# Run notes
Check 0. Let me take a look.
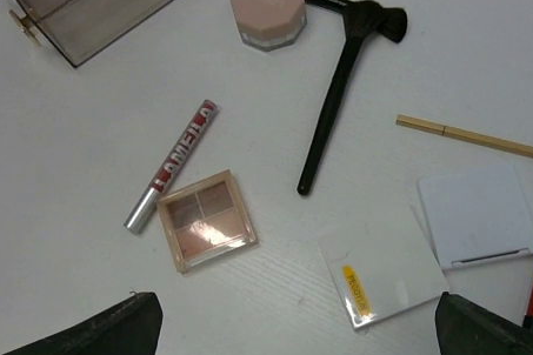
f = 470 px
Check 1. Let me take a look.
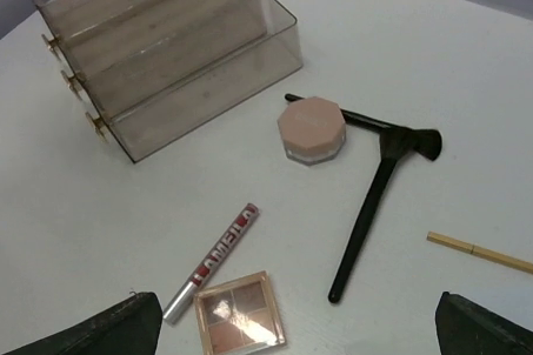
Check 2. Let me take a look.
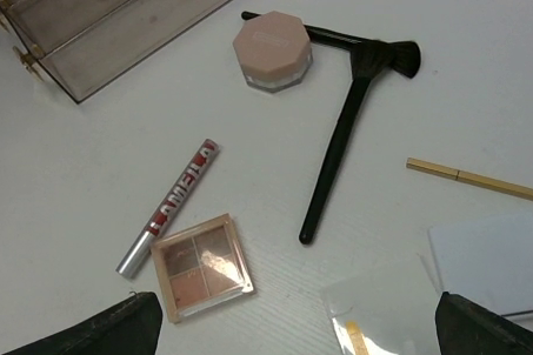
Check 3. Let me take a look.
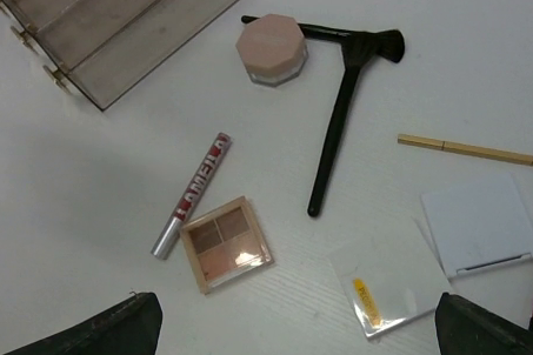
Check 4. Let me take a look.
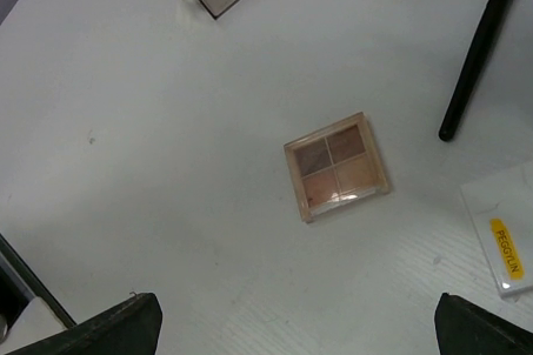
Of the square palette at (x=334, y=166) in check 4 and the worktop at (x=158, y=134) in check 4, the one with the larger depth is the worktop.
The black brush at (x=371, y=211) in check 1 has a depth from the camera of 418 mm.
